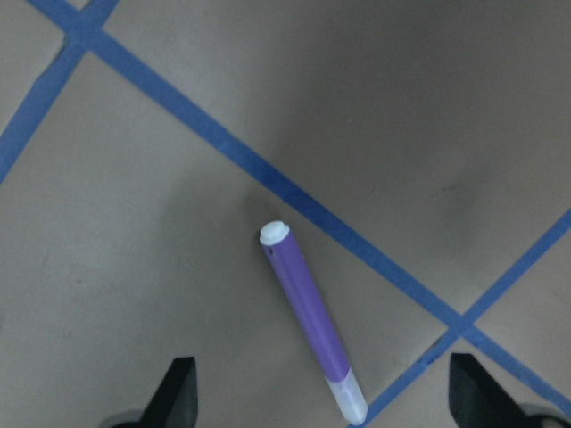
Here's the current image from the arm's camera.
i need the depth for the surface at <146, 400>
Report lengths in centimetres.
Approximately 23.6 centimetres
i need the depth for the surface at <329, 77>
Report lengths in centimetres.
Approximately 18.3 centimetres
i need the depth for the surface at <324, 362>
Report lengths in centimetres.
Approximately 23.1 centimetres
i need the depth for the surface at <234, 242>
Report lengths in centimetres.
Approximately 20.6 centimetres
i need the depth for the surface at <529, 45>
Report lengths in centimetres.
Approximately 18.8 centimetres
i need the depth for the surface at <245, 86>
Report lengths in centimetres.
Approximately 18.1 centimetres
